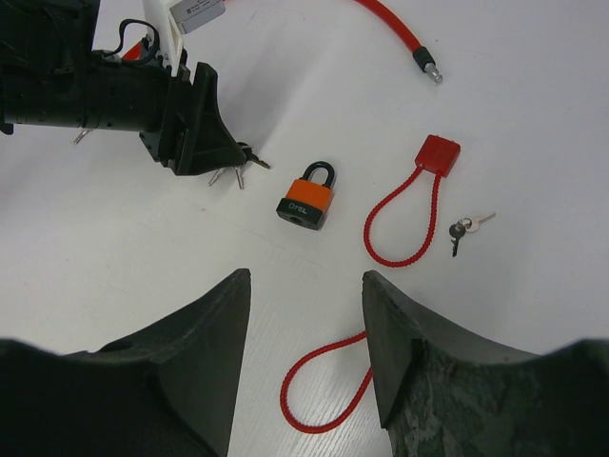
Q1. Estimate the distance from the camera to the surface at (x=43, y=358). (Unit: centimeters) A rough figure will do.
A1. 4

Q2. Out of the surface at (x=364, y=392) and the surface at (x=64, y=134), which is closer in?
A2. surface at (x=364, y=392)

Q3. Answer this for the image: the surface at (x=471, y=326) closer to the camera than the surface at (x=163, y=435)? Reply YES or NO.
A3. NO

